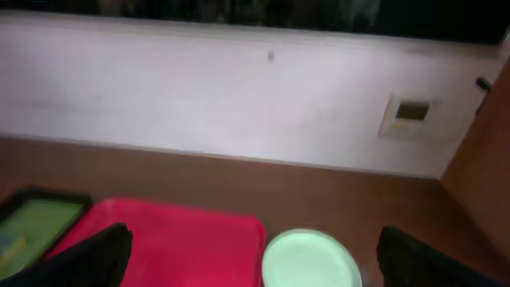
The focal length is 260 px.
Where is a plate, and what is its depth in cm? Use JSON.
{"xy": [309, 259], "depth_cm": 53.5}
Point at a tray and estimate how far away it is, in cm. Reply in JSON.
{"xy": [172, 234], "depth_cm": 57.7}
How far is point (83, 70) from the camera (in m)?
0.765
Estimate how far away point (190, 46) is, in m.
0.703
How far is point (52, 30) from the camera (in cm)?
71.3
